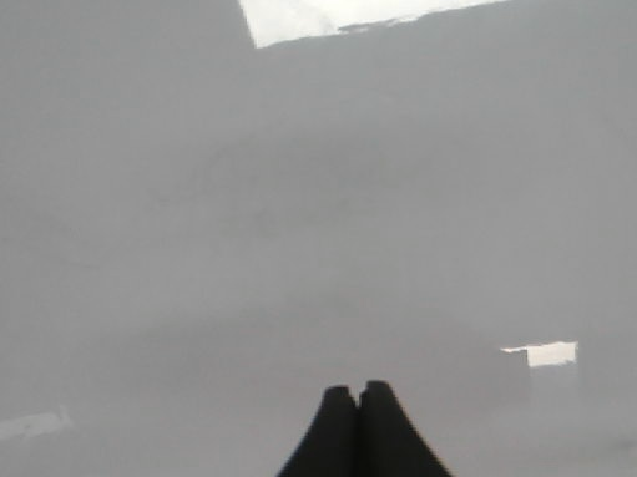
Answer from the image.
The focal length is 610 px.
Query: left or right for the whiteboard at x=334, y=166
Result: left
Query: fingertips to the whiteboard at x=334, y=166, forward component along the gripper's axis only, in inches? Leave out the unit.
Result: 5.5
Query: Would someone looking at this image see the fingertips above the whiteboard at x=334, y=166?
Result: no
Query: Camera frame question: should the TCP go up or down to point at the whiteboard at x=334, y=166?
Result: up
